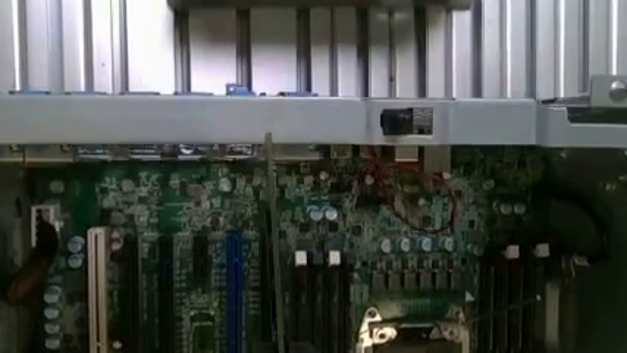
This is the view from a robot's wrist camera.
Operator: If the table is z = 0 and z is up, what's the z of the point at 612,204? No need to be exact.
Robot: Its height is 3 inches.
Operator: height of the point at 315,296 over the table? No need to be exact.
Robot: It's 1 inch up.
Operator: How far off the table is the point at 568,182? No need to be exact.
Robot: Its height is 2 inches.
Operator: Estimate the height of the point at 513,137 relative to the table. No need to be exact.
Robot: Its height is 7 inches.
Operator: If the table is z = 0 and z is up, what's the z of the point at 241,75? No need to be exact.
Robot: Its height is 0 inches.
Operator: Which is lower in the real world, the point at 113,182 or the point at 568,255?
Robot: The point at 113,182 is lower.
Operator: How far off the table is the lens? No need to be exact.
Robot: It's 15 inches up.
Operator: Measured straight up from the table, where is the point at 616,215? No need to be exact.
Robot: It's 3 inches up.
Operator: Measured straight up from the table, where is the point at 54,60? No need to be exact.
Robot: Its height is 0 inches.
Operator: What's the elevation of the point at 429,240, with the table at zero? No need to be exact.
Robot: Its height is 1 inch.
